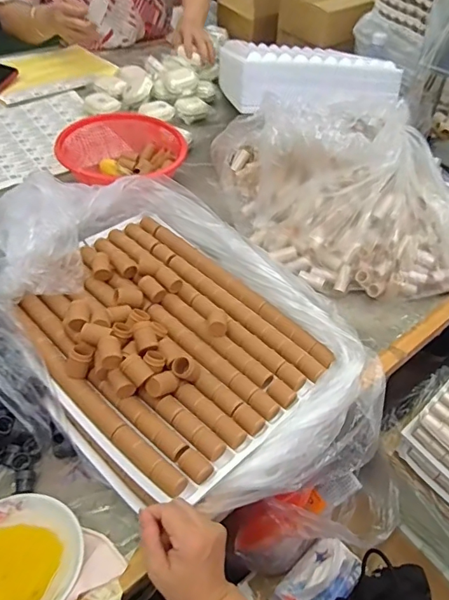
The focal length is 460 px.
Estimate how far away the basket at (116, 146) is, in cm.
91.3
